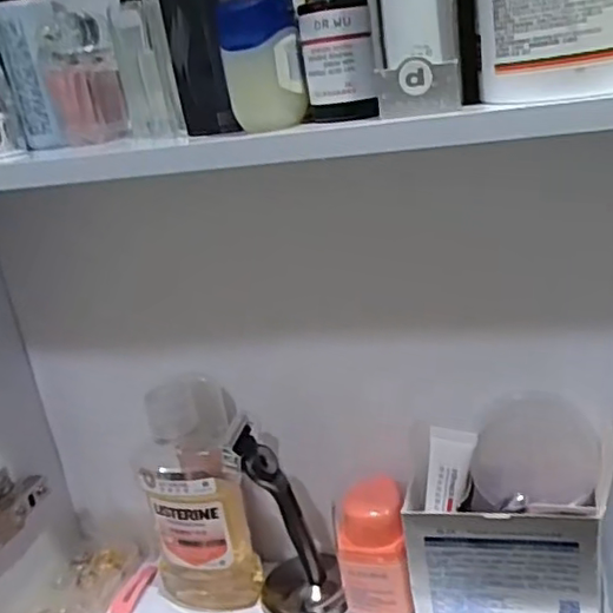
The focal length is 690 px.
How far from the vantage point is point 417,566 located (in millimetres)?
439

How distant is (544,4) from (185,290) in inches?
17.47

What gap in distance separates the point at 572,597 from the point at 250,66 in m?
0.360

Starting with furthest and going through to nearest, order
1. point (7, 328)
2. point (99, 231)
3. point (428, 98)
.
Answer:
point (99, 231), point (7, 328), point (428, 98)

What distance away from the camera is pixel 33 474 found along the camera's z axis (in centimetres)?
55.1

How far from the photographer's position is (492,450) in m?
0.459

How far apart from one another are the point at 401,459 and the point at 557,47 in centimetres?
29.1

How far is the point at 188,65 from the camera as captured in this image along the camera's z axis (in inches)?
14.38

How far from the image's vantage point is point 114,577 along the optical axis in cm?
54.7

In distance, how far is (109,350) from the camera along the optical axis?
0.612m

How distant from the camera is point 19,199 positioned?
1.742ft

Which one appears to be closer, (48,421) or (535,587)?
(535,587)

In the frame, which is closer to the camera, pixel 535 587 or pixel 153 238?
pixel 535 587

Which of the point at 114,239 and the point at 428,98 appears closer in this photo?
the point at 428,98

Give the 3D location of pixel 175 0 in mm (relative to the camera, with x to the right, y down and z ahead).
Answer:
(-67, -157, 357)

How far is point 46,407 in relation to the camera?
0.566 metres

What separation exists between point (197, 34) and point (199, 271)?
31.5 centimetres

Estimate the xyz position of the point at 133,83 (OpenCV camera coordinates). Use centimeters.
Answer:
(-10.2, -13.2, 41.4)

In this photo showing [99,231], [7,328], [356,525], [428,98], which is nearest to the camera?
[428,98]

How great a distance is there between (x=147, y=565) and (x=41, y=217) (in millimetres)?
292

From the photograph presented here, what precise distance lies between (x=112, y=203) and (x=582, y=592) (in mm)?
467

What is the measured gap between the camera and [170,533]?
0.502 m

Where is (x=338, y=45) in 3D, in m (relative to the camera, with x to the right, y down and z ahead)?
(0.016, -0.124, 0.324)
